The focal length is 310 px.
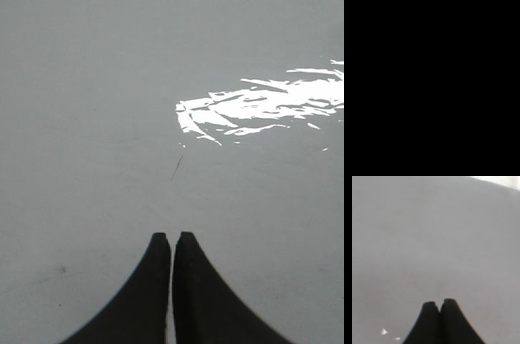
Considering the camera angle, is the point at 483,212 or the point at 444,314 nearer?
the point at 444,314

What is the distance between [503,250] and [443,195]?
51 mm

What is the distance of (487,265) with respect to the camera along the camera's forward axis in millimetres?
194

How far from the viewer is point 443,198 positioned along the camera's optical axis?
7.67 inches

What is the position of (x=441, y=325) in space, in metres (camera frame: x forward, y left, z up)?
(0.096, -0.002, -0.020)

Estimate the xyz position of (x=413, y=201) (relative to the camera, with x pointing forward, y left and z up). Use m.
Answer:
(0.194, 0.014, 0.037)

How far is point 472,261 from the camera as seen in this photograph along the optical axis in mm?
192

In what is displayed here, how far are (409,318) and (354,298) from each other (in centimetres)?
3.5

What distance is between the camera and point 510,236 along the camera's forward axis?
0.196 m

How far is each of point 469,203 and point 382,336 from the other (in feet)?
0.318

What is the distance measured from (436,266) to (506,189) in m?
0.067

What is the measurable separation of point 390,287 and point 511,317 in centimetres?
7.6

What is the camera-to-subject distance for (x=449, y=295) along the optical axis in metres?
0.191

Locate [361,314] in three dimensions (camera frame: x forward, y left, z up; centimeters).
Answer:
(19.3, 4.5, -3.2)

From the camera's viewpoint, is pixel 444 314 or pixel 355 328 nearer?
pixel 444 314

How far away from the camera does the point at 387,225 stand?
7.56 inches

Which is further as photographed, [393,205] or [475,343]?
[393,205]

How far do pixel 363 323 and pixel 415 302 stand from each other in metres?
0.033

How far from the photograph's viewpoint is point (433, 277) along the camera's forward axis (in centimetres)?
19.1

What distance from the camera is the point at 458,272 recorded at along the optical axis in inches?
7.53

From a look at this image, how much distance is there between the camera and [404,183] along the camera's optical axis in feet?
0.643
